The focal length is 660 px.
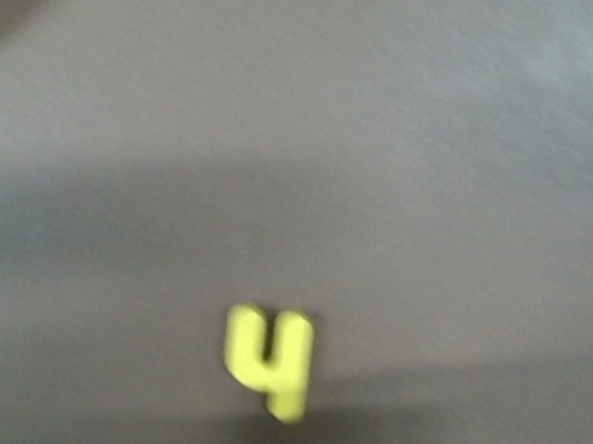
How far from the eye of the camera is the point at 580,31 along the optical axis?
0.192 metres

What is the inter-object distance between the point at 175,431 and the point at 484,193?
120mm

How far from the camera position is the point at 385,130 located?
19.6 cm

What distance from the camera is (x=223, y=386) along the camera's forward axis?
0.205 metres

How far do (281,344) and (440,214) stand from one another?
6.1cm

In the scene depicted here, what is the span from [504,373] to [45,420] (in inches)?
5.74

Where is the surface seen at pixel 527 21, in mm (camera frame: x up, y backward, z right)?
(57, -192, 66)

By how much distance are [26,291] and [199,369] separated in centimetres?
5.9

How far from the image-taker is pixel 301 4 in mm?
193

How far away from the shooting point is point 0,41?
0.195 m

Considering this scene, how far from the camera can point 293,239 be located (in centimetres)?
20.0

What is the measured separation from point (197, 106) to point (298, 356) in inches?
3.13

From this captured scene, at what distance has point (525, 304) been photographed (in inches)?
7.87

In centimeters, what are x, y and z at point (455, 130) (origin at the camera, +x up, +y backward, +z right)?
(2.6, -19.5, 4.6)

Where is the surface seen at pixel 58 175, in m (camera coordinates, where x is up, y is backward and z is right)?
(0.014, -0.199, -0.072)

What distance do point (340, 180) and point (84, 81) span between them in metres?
0.081

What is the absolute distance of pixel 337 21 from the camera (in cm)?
19.3

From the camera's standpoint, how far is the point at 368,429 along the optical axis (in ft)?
0.672
